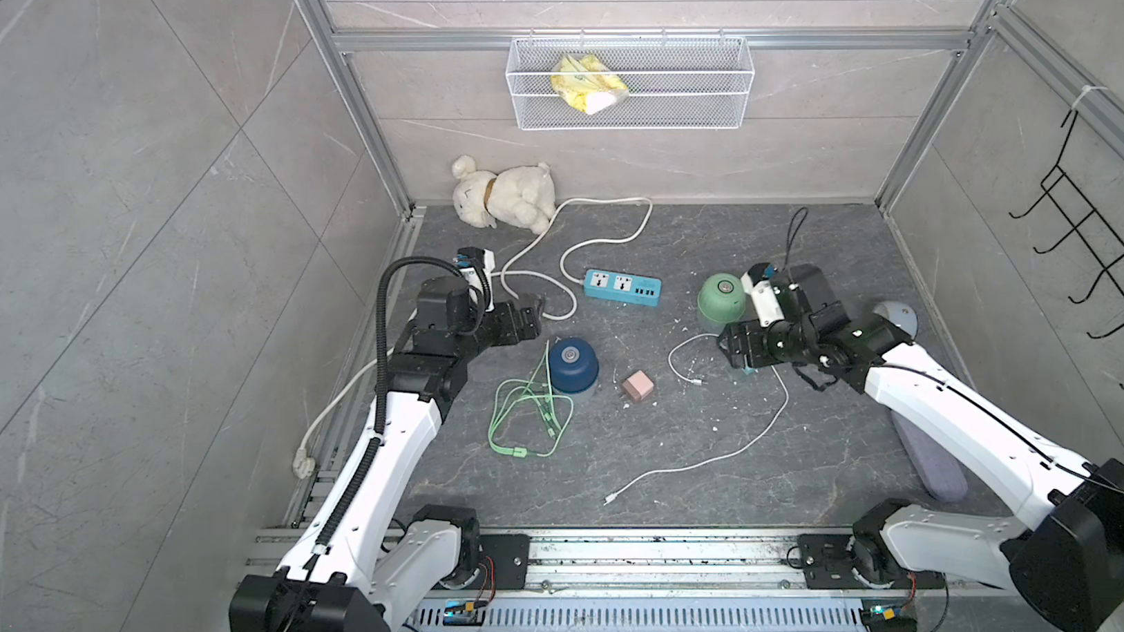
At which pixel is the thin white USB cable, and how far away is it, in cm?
(776, 373), 94.6 cm
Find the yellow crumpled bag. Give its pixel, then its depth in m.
(586, 82), 0.865 m
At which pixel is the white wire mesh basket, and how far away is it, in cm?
(671, 76), 92.8 cm
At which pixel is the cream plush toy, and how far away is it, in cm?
(529, 204), 110.7 cm
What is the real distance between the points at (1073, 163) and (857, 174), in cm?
46.2
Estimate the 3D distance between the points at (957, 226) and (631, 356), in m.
0.718
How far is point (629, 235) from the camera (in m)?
1.165
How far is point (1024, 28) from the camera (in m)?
0.823
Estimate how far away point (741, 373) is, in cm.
94.9
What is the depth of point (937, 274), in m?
1.109
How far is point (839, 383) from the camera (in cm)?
94.0
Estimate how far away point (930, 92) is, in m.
1.045
